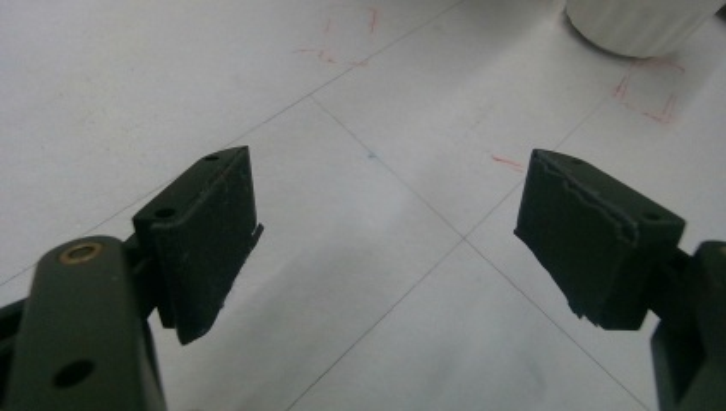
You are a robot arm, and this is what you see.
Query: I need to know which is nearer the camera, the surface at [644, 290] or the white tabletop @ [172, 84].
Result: the surface at [644, 290]
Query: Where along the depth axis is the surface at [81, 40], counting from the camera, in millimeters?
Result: about 175 millimeters
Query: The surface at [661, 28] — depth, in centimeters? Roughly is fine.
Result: about 17 centimeters
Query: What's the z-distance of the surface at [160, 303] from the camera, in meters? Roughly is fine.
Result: about 0.07 meters
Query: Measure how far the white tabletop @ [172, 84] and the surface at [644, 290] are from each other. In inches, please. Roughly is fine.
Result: about 7 inches
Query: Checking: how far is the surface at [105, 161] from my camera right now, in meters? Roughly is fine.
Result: about 0.14 meters
